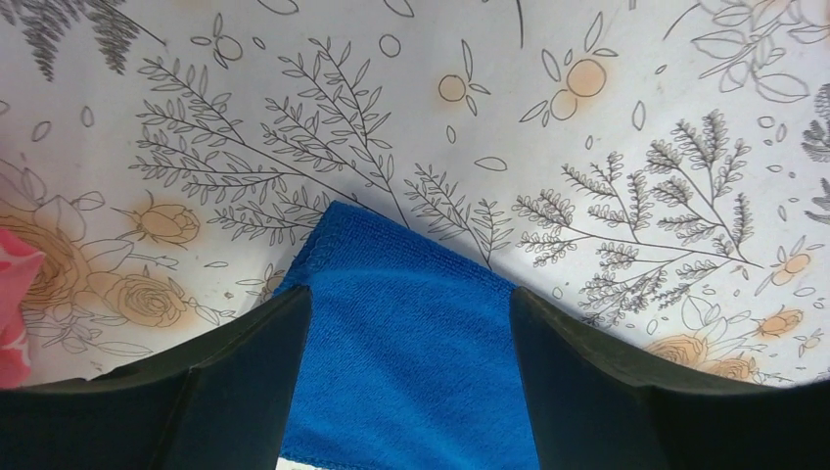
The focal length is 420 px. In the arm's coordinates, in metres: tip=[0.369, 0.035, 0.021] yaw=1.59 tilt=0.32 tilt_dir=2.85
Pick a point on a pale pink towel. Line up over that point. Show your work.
Pale pink towel: pixel (22, 258)
Going straight down, the gripper lands at: (406, 274)
Offset right in the picture ≈ -0.111 m
Offset up in the picture ≈ 0.028 m
Picture right, in the arm's axes = (cos(yaw), sin(yaw)) = (cos(1.59), sin(1.59)) = (-0.019, 1.000)
Picture up, in the arm's axes = (-sin(yaw), cos(yaw)) = (-1.000, -0.019)
Move = offset right · picture right + offset up · picture up = -0.111 · (-0.019, 1.000) + 0.028 · (-1.000, -0.019) = (-0.026, -0.112) m
Goal = tip + move = (0.369, 0.035) + (-0.026, -0.112) = (0.343, -0.077) m
Distance to move = √((-0.026)² + (-0.112)²) = 0.115 m
Lined up before the move (within 0.02 m)? 0.115 ≥ 0.02, so no
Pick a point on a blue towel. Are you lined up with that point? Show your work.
Blue towel: pixel (407, 401)
Going straight down, the gripper lands at: (406, 274)
Offset right in the picture ≈ 0.000 m
Offset up in the picture ≈ -0.075 m
Picture right, in the arm's axes = (cos(yaw), sin(yaw)) = (cos(1.59), sin(1.59)) = (-0.019, 1.000)
Picture up, in the arm's axes = (-sin(yaw), cos(yaw)) = (-1.000, -0.019)
Move = offset right · picture right + offset up · picture up = 0.000 · (-0.019, 1.000) + (-0.075) · (-1.000, -0.019) = (0.075, 0.001) m
Goal = tip + move = (0.369, 0.035) + (0.075, 0.001) = (0.444, 0.036) m
Distance to move = √(0.075² + 0.001²) = 0.075 m
Lined up (within 0.02 m)? 0.075 ≥ 0.02, so no
